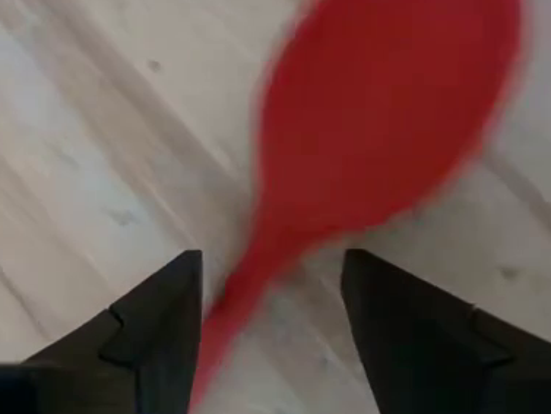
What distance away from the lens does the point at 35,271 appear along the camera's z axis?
12.7 cm

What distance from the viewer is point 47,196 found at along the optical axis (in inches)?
4.83

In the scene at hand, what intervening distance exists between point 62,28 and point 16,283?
0.07m

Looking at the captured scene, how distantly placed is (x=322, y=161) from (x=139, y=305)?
0.152ft

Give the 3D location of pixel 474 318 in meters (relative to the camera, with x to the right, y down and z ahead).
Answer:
(0.029, 0.017, 0.075)

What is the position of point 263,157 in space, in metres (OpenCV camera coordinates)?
(-0.003, -0.011, 0.100)

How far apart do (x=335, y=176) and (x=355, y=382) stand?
5.1cm

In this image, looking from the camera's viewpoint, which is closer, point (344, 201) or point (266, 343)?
point (344, 201)

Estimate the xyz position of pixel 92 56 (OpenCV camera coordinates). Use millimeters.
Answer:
(-47, -38, 115)

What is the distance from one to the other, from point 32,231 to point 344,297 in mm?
85

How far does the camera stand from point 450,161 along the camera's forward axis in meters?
0.09

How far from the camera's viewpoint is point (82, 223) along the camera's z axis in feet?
0.40

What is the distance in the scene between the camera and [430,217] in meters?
0.11

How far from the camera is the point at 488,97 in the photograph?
9.1 cm

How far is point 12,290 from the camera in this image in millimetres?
130

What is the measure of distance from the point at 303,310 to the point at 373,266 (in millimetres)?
26

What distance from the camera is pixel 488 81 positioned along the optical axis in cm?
9.1

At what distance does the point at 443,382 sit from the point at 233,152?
0.07 metres

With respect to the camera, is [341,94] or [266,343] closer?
[341,94]

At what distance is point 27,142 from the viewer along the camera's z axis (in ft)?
0.40
